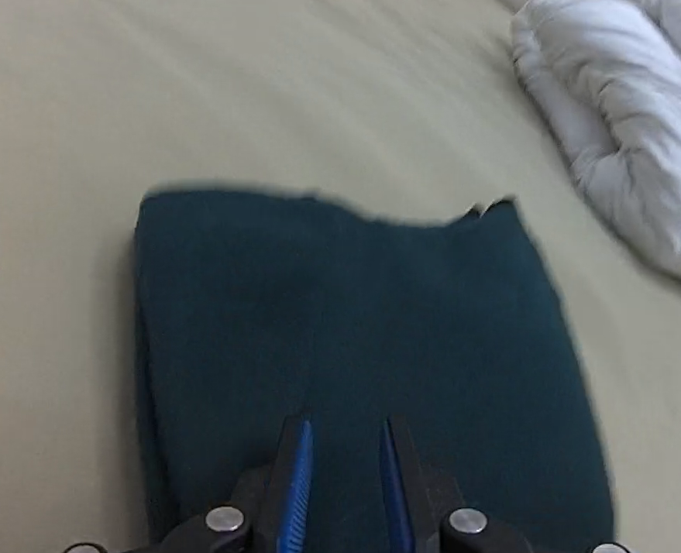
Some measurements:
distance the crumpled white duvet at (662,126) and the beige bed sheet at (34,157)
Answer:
611 millimeters
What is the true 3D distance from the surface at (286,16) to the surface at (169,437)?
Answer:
390 millimeters
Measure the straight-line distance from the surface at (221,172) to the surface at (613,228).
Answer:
511 millimeters
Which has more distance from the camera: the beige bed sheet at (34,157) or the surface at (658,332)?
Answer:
the surface at (658,332)
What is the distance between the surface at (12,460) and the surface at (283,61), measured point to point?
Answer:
318 millimeters
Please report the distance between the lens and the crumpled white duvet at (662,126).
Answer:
459 millimeters
